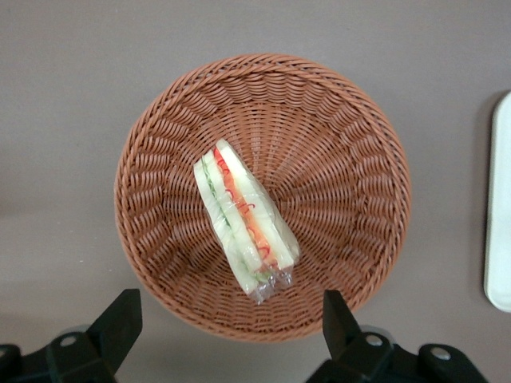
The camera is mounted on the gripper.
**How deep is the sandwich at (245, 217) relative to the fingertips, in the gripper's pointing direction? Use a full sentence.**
The forward offset of the sandwich at (245, 217) from the gripper's fingertips along the gripper's axis is 10.3cm.

